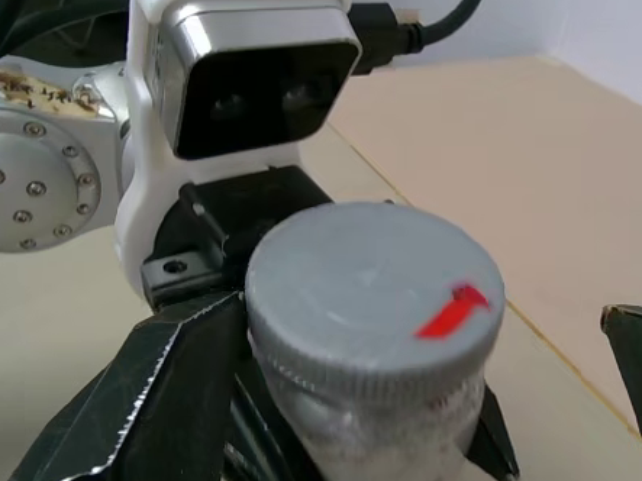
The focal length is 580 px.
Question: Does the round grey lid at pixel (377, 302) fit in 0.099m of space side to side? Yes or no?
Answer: yes

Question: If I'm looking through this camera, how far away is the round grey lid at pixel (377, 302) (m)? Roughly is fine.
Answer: roughly 0.10m

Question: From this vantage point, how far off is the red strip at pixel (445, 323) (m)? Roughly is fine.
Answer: roughly 0.09m

